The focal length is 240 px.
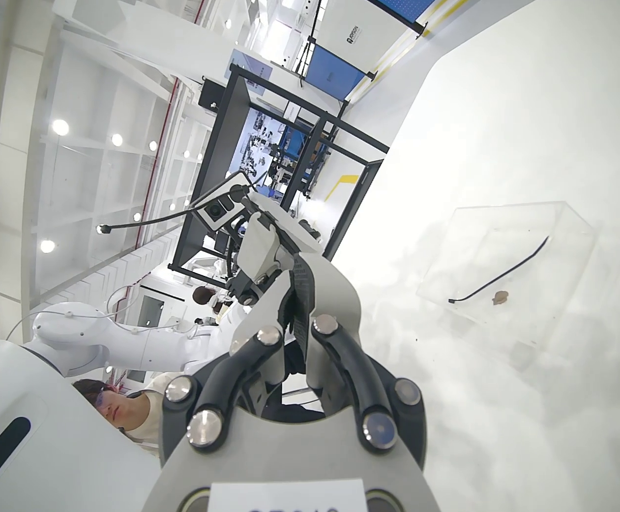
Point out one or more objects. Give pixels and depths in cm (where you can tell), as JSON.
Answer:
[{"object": "small brown scrap", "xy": [500, 296], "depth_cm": 20.4}, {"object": "clear box", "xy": [575, 229]}]

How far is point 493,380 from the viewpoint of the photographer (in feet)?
0.607

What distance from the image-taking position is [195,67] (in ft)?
6.737

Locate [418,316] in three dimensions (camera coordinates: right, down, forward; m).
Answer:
(0.126, 0.071, 0.283)

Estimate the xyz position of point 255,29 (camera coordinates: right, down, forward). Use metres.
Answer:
(-0.859, -3.566, 3.401)

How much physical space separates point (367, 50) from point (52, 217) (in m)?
3.996

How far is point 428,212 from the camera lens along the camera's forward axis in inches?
13.10

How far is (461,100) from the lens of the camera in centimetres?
34.2

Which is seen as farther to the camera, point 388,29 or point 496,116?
point 388,29

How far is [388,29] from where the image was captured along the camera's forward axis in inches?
83.54

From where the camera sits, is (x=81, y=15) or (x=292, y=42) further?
(x=292, y=42)

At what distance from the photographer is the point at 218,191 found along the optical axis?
222mm

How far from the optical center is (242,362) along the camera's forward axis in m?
0.073

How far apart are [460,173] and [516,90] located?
0.109m

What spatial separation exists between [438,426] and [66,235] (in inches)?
154.66

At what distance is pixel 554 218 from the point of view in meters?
0.182

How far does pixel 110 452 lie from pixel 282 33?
4860 mm

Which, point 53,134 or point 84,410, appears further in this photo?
point 53,134
